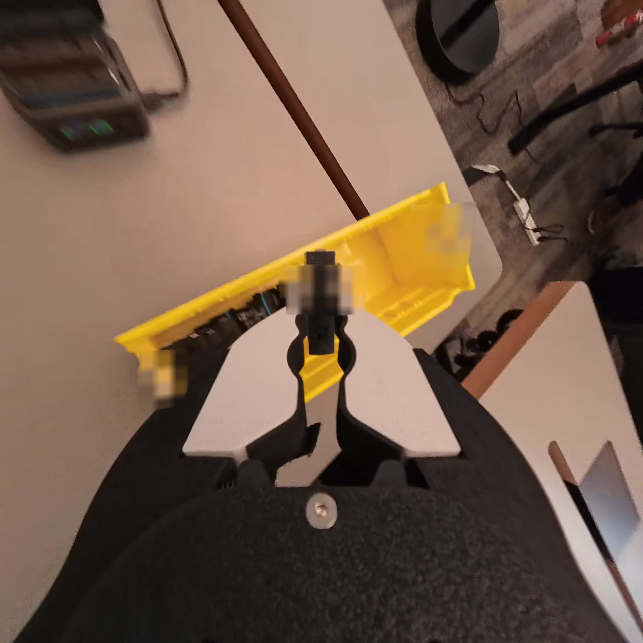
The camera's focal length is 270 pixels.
Which is more close to camera, the point at <550, 225> or the point at <114, 539>?
the point at <114, 539>
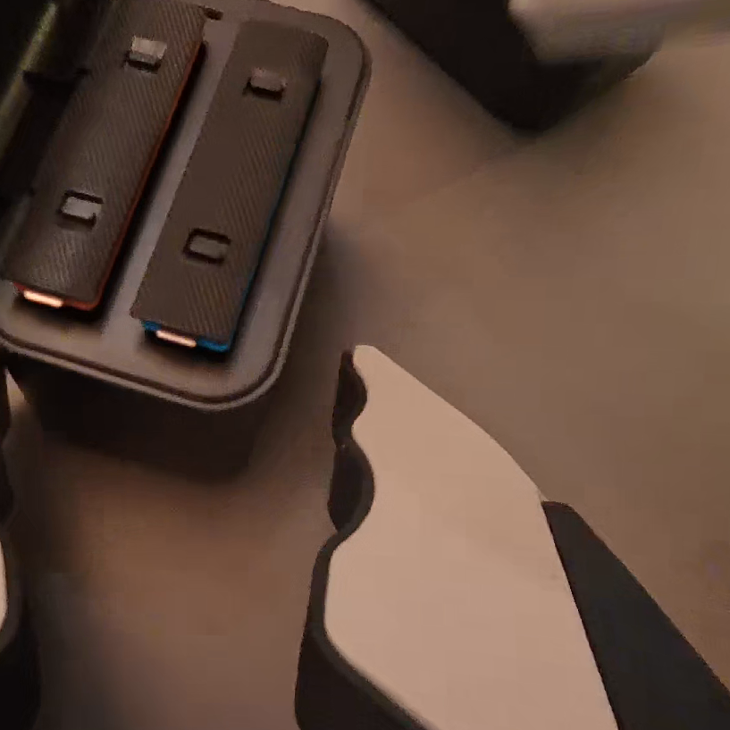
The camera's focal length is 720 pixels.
Which is more close to camera, the point at <218, 111> or the point at <312, 669>?
the point at <312, 669>
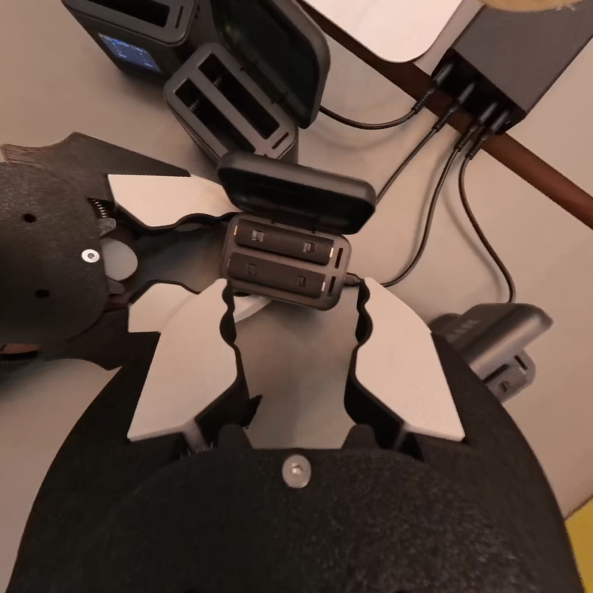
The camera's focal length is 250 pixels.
Which is more close to camera, the point at <447, 401> or the point at <489, 321>?
the point at <447, 401>
